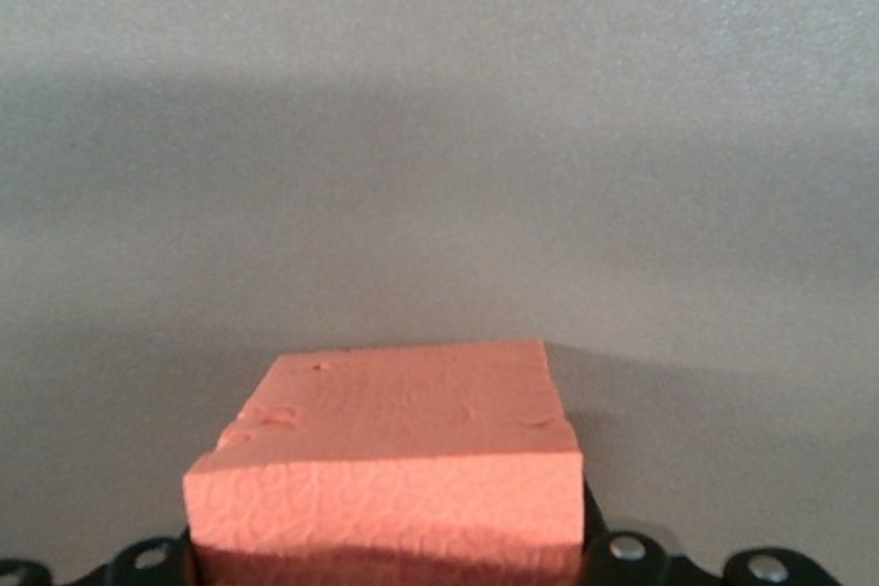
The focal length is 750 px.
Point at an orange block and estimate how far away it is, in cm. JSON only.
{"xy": [387, 505], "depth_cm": 10.7}
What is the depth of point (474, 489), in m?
0.107
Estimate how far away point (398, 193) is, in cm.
16.4
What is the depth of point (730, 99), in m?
0.157
